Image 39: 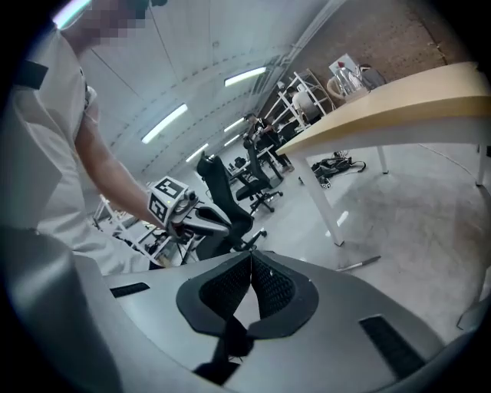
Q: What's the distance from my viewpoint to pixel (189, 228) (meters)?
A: 0.23 m
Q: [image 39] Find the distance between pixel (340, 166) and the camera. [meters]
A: 1.13 m
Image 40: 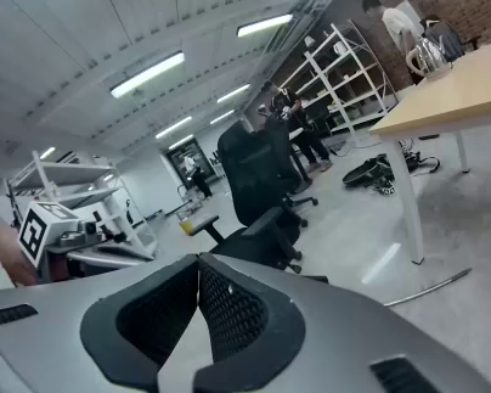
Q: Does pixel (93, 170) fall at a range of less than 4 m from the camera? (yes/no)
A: yes
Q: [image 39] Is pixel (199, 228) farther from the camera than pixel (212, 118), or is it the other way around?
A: pixel (212, 118)
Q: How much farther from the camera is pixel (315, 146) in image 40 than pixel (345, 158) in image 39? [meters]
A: 1.39 m
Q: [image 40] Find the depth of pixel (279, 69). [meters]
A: 4.36 m
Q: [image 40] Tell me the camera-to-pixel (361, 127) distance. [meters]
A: 3.34 m
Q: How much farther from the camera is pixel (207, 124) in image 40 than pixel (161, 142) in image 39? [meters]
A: 1.96 m
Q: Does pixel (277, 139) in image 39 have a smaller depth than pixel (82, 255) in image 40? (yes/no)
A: no
